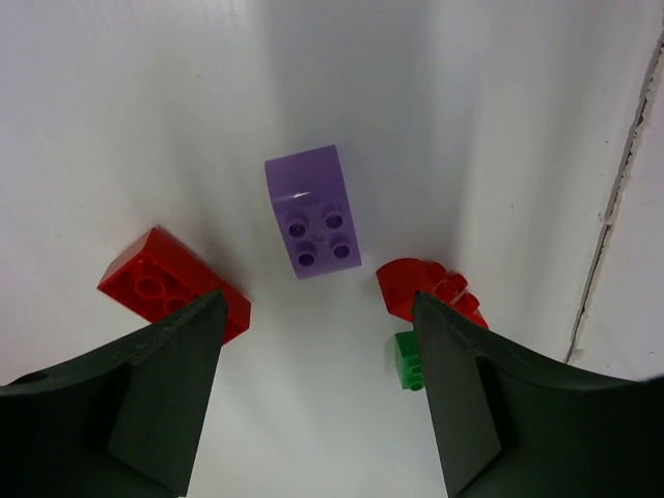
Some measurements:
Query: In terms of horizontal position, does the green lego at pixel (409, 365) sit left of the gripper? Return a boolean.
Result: False
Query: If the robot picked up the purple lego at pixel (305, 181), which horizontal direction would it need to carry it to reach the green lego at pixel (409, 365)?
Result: Right.
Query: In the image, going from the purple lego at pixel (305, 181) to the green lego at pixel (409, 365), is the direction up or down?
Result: Down.
